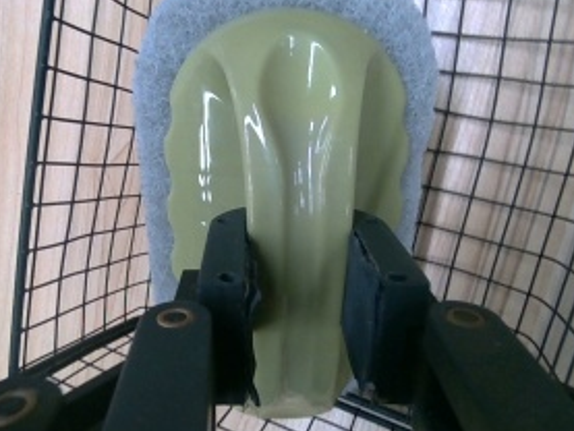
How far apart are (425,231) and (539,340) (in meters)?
0.05

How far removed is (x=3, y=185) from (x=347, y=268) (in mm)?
217

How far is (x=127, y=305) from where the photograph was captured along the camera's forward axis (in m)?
0.21

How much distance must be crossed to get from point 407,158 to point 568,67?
0.07 m

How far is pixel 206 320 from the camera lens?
0.229 ft

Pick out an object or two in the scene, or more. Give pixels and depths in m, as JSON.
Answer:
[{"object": "pale green scrubber", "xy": [291, 160], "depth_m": 0.092}]

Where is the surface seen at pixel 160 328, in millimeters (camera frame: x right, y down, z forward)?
(-19, 17, 67)

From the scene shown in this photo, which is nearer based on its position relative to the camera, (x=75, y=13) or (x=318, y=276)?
(x=318, y=276)

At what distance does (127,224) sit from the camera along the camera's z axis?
0.20 m

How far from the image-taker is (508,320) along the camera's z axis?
6.28 inches

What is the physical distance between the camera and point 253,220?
3.68 inches

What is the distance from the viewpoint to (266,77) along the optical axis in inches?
3.54

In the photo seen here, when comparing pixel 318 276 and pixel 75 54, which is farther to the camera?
pixel 75 54

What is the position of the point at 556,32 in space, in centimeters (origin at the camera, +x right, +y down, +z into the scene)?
(8.3, -5.7, 14.6)

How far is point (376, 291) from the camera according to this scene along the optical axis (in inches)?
3.12

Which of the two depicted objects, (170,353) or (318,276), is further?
(318,276)

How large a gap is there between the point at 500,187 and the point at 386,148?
0.07 meters

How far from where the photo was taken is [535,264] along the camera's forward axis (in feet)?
0.51
